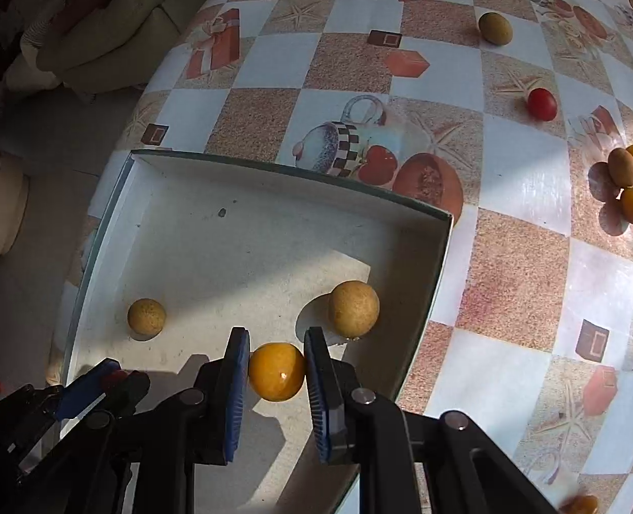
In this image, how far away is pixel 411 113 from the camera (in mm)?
177

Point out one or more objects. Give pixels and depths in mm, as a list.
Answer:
- table [510, 268]: 145 mm
- yellow tomato [277, 372]: 106 mm
- tan fruit [353, 309]: 137 mm

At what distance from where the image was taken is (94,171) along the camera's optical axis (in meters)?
1.107

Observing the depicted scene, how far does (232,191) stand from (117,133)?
133.7 cm

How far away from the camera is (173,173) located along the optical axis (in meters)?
0.207

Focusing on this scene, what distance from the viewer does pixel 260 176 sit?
16.6 cm

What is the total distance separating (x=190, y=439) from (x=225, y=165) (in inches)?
5.70

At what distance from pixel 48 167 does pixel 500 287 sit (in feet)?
6.801

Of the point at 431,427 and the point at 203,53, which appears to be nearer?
the point at 431,427

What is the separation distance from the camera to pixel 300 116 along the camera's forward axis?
0.648 ft

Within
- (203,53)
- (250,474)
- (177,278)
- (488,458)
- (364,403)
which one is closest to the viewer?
(488,458)

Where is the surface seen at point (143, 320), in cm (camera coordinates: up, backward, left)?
(-4.0, -16.9, 10.6)

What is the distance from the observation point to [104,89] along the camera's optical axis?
3.347 ft

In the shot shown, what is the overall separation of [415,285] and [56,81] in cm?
220.4

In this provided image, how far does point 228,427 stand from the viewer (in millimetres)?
69

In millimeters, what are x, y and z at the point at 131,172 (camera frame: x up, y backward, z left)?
(62, -192, 132)

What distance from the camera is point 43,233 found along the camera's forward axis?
45.40 inches

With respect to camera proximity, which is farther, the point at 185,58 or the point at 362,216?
the point at 185,58
